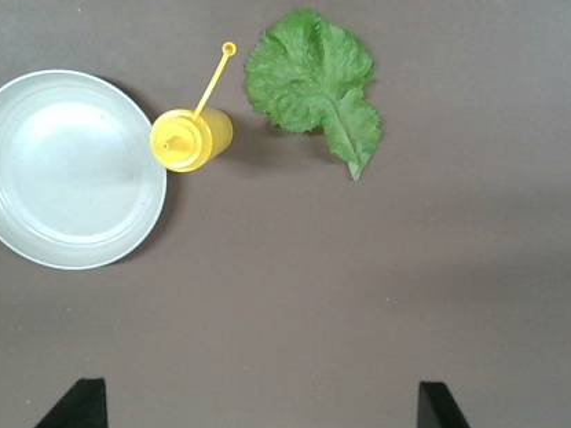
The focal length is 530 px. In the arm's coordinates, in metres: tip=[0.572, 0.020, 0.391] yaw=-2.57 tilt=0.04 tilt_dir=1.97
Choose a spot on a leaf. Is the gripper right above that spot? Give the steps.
Leaf: pixel (308, 66)
Going straight down, the gripper lands at: (290, 198)
Offset right in the picture ≈ 0.020 m
Offset up in the picture ≈ 0.131 m
Picture right, in the arm's axes = (cos(yaw), sin(yaw)) = (cos(-2.57), sin(-2.57)) = (-0.841, -0.541)
Picture up, in the arm's axes = (-sin(yaw), cos(yaw)) = (0.541, -0.841)
Move = offset right · picture right + offset up · picture up = 0.020 · (-0.841, -0.541) + 0.131 · (0.541, -0.841) = (0.054, -0.121) m
Goal = tip + move = (0.572, 0.020) + (0.054, -0.121) = (0.626, -0.101) m
Distance to move = √(0.054² + (-0.121)²) = 0.133 m
Lined up (within 0.02 m)? 0.133 ≥ 0.02, so no
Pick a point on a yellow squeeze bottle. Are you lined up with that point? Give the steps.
Yellow squeeze bottle: pixel (186, 139)
Going straight down, the gripper lands at: (290, 198)
Offset right in the picture ≈ -0.073 m
Offset up in the picture ≈ 0.067 m
Picture right, in the arm's axes = (cos(yaw), sin(yaw)) = (cos(-2.57), sin(-2.57)) = (-0.841, -0.541)
Picture up, in the arm's axes = (-sin(yaw), cos(yaw)) = (0.541, -0.841)
Move = offset right · picture right + offset up · picture up = -0.073 · (-0.841, -0.541) + 0.067 · (0.541, -0.841) = (0.098, -0.017) m
Goal = tip + move = (0.572, 0.020) + (0.098, -0.017) = (0.670, 0.003) m
Distance to move = √(0.098² + (-0.017)²) = 0.099 m
Lined up (within 0.02 m)? 0.099 ≥ 0.02, so no
